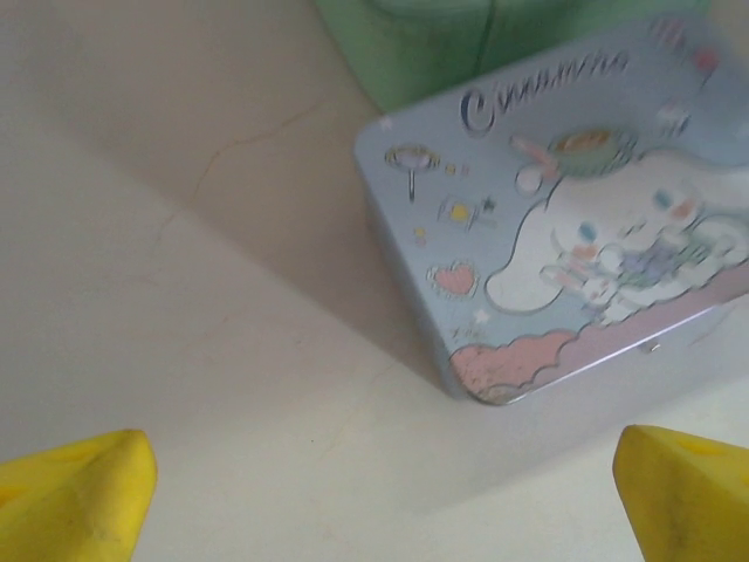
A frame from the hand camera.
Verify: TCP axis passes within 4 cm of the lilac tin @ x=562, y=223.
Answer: no
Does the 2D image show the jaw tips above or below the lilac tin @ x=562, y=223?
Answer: below
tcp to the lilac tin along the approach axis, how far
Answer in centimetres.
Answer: 10.5
